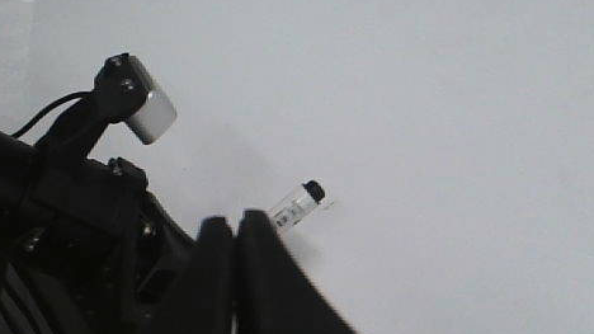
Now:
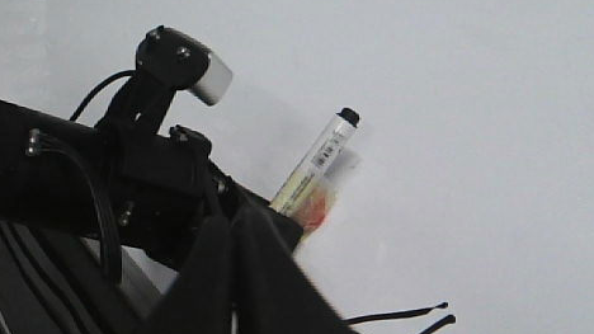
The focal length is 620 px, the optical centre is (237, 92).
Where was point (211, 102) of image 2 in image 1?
moved
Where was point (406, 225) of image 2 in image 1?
[375, 268]
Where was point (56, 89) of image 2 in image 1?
[34, 99]
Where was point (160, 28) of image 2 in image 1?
moved
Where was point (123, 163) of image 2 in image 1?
moved
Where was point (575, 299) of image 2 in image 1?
out of view
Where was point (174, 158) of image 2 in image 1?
moved
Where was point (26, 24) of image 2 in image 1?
[12, 33]
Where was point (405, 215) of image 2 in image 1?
[374, 258]
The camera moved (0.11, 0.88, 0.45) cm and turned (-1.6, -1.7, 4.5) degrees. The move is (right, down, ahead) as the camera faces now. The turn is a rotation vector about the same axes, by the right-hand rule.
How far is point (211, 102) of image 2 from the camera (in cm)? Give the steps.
Same point in image 1: it moved, so can't triangulate
Depth: about 33.6 cm
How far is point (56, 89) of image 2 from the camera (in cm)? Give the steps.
Same point in image 1: (34, 99)
Lens distortion: small
With the camera's turn undone = (34, 99) rotated by (1.6, 1.7, -4.5) degrees = (55, 97)
Parallax in y = 97 - 89 = 8 px, too small to triangulate
Depth: about 60.6 cm
